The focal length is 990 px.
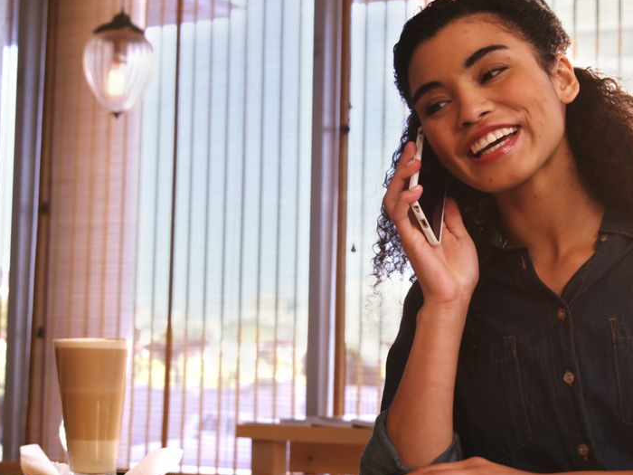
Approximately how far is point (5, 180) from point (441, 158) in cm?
469

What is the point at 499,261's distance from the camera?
1536 mm

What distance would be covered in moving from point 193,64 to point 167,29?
0.96 feet

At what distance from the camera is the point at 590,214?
1500mm

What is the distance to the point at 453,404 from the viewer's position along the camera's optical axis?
1.48 metres

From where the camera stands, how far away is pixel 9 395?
5.69 metres

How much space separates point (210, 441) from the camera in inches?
199

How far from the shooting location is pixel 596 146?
153cm

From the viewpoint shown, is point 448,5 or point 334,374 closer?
point 448,5

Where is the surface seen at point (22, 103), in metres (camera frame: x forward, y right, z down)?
(5.73, -1.68, -0.77)

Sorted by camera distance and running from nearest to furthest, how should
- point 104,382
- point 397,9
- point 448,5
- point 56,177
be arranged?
point 104,382 → point 448,5 → point 397,9 → point 56,177

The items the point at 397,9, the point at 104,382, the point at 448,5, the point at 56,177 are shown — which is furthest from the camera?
the point at 56,177

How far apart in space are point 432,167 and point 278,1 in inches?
139

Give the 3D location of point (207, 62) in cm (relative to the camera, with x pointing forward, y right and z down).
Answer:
(524, -57, -92)

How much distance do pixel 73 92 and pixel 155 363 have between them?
164cm

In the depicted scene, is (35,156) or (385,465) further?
(35,156)

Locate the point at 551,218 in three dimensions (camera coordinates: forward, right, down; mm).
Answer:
(1507, 362, -29)

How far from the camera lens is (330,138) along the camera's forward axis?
16.1 ft

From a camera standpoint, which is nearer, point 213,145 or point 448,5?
point 448,5

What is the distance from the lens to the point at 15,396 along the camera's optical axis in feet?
18.7

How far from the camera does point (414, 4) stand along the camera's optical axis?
471cm

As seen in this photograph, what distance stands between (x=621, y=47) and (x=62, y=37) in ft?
10.5

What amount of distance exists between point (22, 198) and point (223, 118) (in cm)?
139
